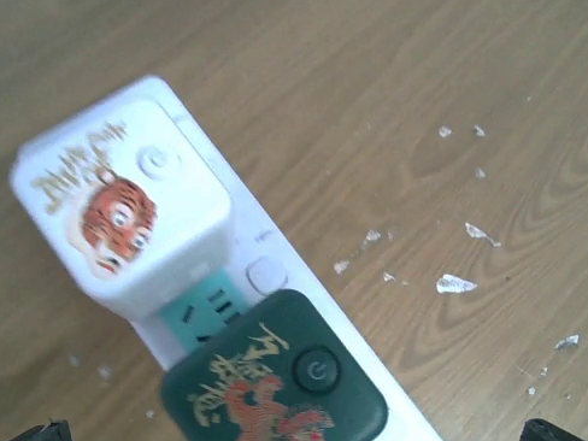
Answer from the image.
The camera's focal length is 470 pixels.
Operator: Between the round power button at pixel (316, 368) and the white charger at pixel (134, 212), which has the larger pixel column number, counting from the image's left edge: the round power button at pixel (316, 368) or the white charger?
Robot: the round power button
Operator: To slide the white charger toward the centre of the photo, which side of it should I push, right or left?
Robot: left
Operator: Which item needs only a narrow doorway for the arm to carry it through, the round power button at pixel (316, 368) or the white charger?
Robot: the round power button
